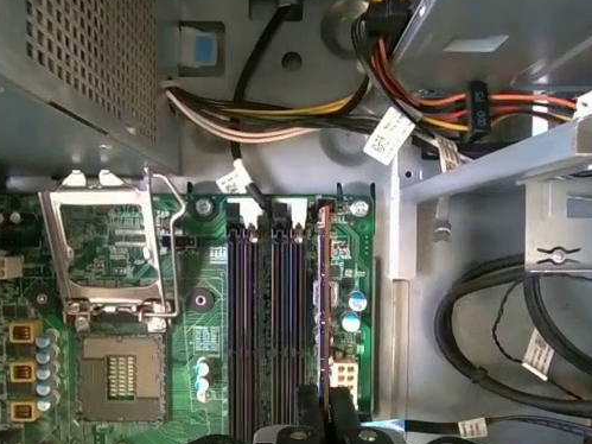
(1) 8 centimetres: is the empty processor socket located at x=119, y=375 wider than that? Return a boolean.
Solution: false
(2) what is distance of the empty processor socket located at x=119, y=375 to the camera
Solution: 22.1 centimetres
